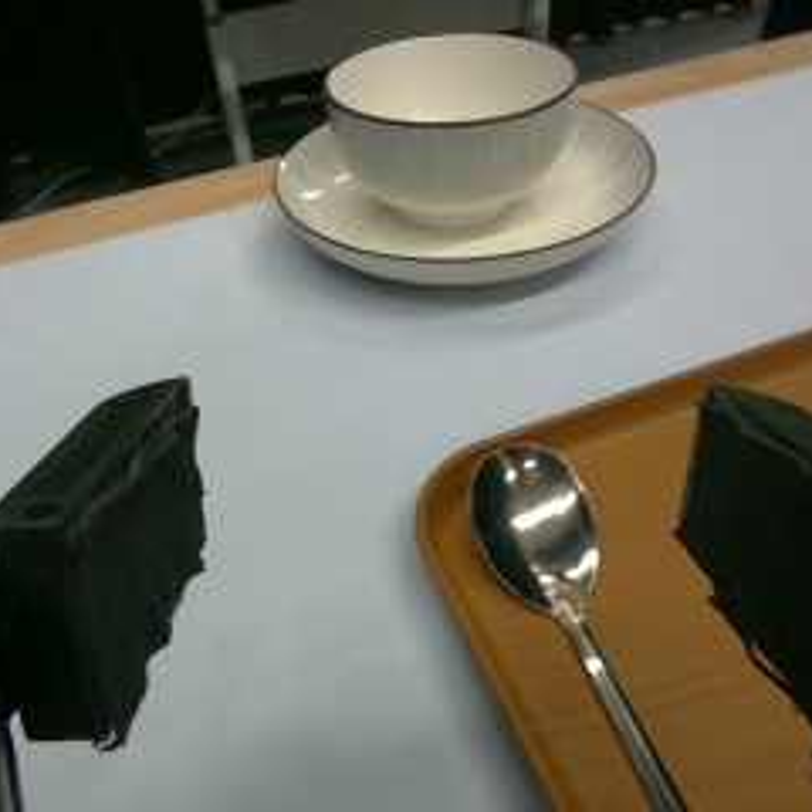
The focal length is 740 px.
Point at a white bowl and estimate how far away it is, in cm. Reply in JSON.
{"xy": [451, 103], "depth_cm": 37.3}
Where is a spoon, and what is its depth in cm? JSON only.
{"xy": [532, 515], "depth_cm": 21.2}
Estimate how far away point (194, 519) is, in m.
0.097
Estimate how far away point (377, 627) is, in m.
0.213
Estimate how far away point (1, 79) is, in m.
1.741
